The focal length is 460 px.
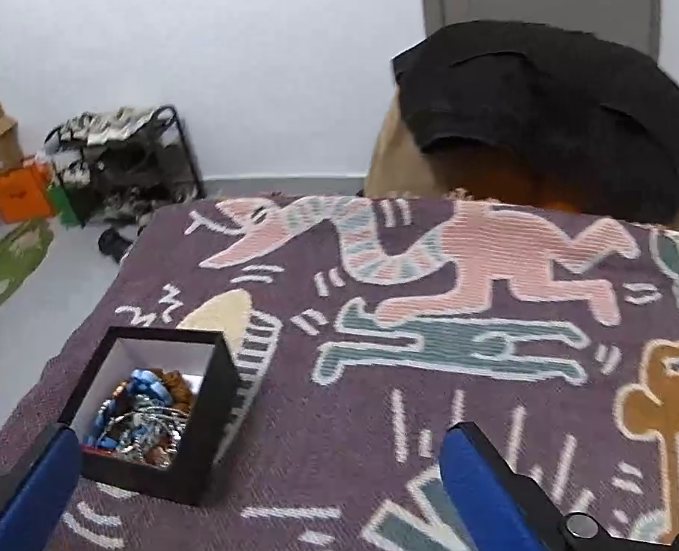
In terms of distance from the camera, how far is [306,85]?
1.65 meters

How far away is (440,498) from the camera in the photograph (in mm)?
276

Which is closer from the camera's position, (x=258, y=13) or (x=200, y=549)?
(x=200, y=549)

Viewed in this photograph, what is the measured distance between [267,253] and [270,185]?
1.54 meters

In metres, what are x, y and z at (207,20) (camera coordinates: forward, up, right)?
(1.501, 0.968, -0.453)

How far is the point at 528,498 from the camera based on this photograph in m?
0.08

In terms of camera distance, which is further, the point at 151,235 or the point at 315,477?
the point at 151,235

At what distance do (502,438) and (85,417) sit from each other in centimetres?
30.9

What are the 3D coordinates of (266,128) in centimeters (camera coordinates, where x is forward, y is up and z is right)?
(180.7, 60.1, -28.3)

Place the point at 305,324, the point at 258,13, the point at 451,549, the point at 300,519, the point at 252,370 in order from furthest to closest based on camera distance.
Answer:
the point at 258,13 → the point at 305,324 → the point at 252,370 → the point at 300,519 → the point at 451,549

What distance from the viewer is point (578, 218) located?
1.411 feet

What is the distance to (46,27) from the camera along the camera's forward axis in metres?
1.53

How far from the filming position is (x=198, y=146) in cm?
190.0

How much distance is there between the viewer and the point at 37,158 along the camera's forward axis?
1.65 metres

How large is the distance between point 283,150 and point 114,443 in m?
1.70

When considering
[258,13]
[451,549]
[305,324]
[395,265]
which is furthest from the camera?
[258,13]

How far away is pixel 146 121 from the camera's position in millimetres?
1698

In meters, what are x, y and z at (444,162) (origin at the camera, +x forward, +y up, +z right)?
(0.619, 0.155, 0.148)

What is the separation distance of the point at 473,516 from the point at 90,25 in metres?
2.09

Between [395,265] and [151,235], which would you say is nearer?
[395,265]

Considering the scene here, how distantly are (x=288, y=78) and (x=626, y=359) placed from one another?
1590mm

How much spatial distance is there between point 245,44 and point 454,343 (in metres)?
1.56

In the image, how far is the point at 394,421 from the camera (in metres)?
0.32
